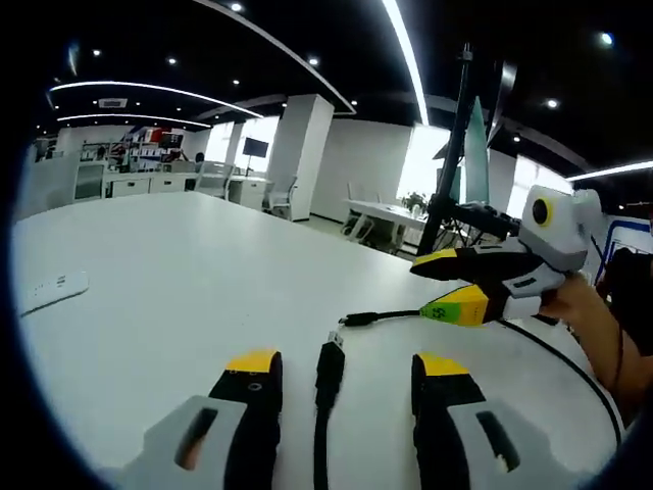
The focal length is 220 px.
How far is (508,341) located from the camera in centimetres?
18.3

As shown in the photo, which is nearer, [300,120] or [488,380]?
[488,380]

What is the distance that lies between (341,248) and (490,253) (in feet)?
0.867

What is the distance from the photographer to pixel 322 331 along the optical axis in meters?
0.162

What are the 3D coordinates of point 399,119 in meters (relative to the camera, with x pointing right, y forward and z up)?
(1.230, 4.021, 2.900)

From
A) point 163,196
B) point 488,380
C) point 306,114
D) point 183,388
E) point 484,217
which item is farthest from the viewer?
point 306,114

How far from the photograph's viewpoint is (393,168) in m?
4.322

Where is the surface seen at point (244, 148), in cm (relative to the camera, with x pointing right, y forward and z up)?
(-192.9, 351.5, 198.6)

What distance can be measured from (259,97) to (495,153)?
17.616 feet

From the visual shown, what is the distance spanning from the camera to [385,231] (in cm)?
242.9

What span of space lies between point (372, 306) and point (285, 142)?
4287 millimetres

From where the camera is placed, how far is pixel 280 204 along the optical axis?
3.063m

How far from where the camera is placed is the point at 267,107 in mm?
4490

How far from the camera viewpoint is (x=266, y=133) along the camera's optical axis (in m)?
4.920

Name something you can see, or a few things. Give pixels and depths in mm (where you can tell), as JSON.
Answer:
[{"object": "white counter", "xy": [184, 255], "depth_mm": 212}, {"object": "flat white strip", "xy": [51, 292]}, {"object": "black cable", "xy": [329, 359]}]

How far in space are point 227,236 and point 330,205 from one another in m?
4.816

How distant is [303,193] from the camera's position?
408.9cm

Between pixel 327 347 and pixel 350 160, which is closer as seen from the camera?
pixel 327 347
